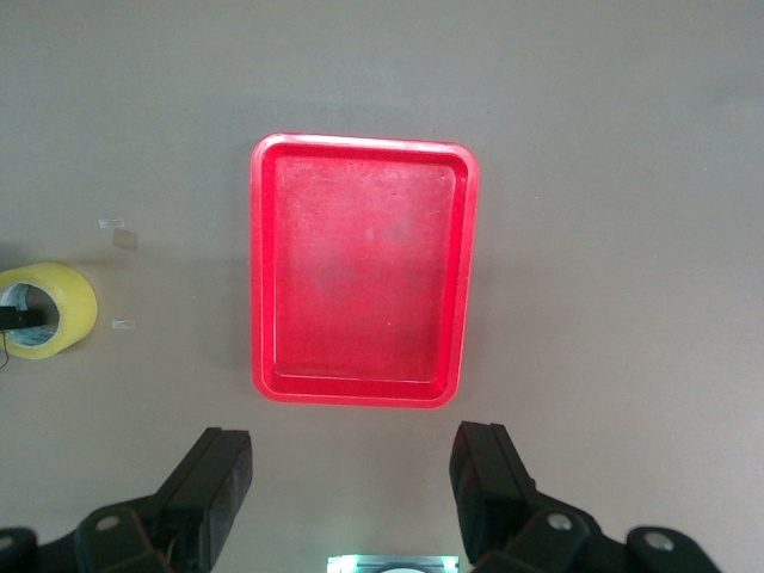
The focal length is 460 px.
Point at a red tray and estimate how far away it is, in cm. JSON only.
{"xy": [355, 143], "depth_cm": 53.2}
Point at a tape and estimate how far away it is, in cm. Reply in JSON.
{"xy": [54, 313], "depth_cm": 59.3}
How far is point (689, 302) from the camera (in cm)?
60.4
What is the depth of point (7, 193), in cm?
56.0
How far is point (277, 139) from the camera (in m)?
0.52
